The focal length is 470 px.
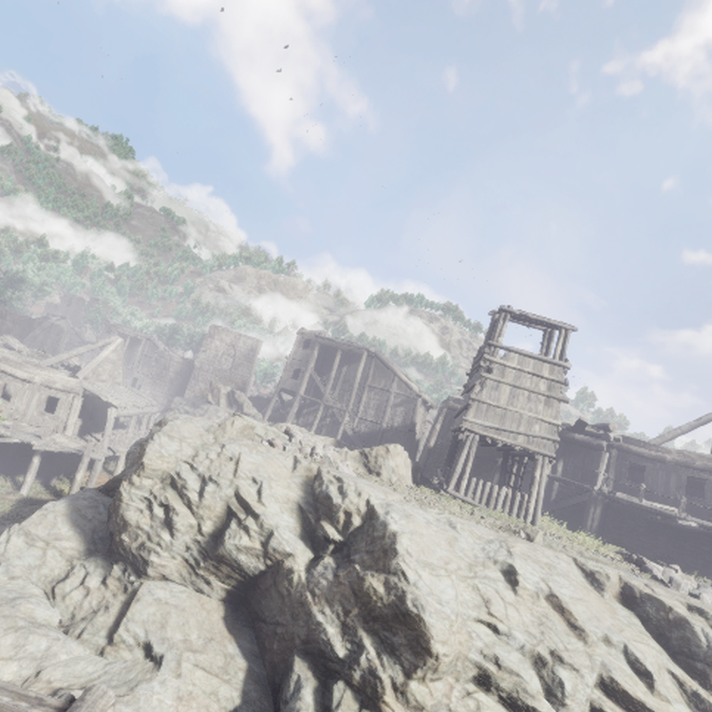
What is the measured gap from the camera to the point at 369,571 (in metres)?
10.6

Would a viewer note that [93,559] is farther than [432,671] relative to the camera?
Yes

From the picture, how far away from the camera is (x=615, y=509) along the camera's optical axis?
2453 centimetres

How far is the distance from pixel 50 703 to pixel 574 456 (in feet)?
86.0

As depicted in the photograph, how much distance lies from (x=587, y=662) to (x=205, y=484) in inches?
387

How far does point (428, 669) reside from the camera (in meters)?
9.22

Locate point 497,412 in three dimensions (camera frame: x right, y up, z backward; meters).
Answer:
(5.74, -2.34, -19.67)

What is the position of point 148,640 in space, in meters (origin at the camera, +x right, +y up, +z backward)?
(-4.76, -6.52, -10.66)

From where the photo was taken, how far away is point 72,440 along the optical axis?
2482 centimetres

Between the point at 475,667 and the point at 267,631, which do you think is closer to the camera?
the point at 475,667

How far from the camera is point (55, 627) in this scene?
36.0ft

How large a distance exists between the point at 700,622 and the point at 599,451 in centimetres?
1196

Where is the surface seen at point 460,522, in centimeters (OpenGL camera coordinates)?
(278, -451, -1295)

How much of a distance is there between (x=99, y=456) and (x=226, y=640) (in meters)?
16.2

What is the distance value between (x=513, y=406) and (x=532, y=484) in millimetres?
3093

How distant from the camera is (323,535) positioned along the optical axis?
11936 mm

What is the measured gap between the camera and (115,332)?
73241 mm

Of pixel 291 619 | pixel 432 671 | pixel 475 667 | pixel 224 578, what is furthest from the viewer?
pixel 224 578

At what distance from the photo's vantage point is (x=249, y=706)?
10152 mm

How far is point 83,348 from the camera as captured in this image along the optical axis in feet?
93.7

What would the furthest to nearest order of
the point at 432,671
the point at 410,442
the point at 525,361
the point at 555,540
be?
the point at 410,442, the point at 525,361, the point at 555,540, the point at 432,671

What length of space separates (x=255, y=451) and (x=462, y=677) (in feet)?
25.0

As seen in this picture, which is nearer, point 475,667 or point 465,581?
point 475,667
